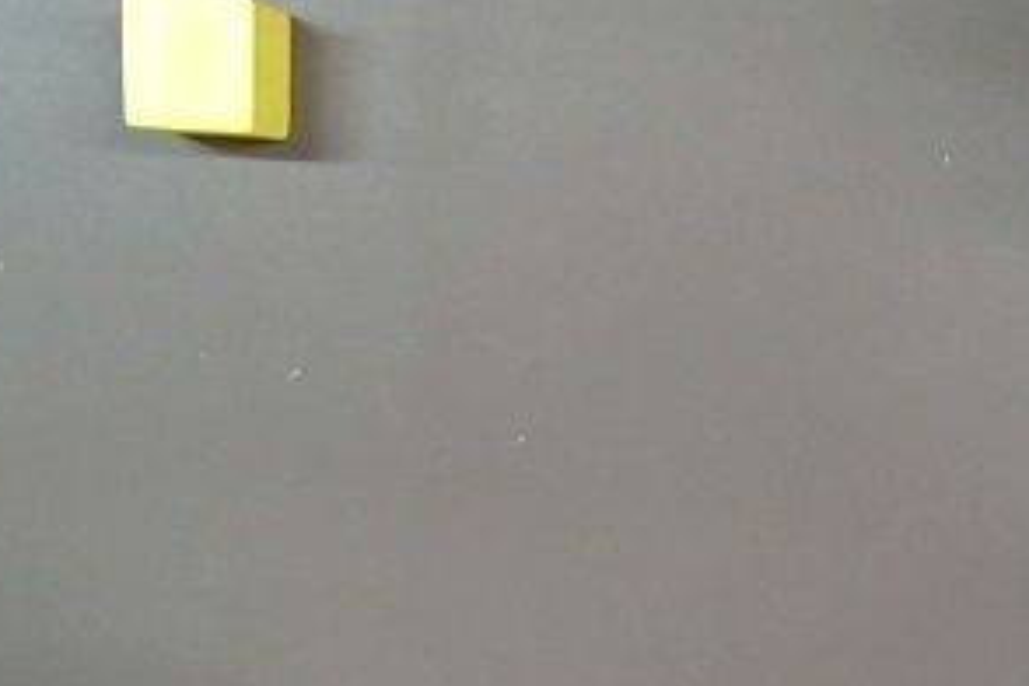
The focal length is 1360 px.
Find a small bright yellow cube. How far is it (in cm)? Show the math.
Pixel: (204, 50)
Edges: (124, 63), (292, 63)
Span in pixels = 292 - 124 = 168 px
Physical span ≈ 6.2 cm
Distance from the camera = focal length · physical span / span in pixels = 1360 · 6.2 / 168 = 50.2 cm
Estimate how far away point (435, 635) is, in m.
0.592
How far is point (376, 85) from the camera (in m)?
0.548
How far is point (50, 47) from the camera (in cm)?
54.9
